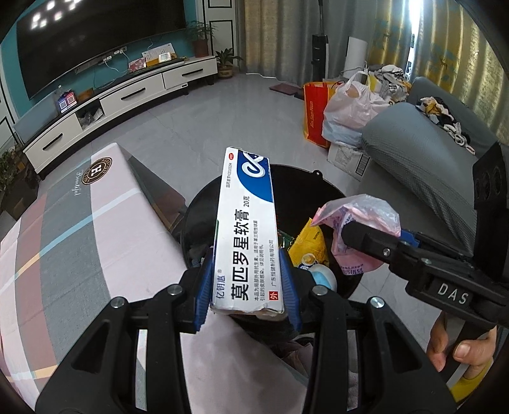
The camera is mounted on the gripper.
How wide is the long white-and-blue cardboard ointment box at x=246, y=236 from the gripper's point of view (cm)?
4.0
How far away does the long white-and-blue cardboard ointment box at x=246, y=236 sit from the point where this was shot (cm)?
12.0
